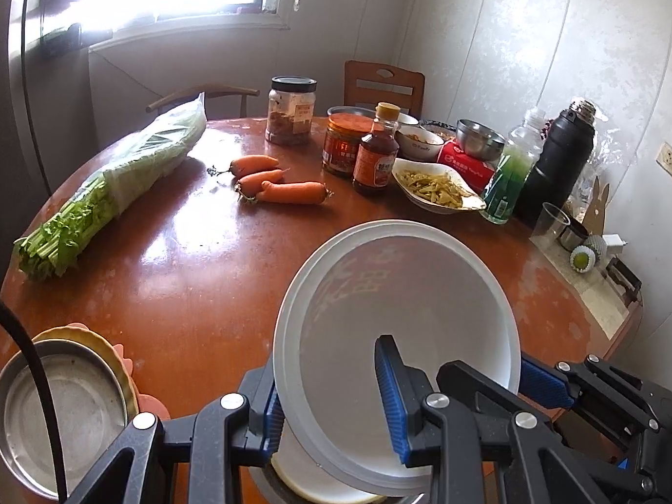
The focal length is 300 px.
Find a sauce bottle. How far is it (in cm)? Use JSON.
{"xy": [378, 146], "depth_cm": 42.9}
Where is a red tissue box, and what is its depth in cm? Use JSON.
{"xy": [473, 171], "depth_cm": 54.2}
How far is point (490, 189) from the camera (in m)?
0.485
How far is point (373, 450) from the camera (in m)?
0.104
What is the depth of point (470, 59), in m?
0.938
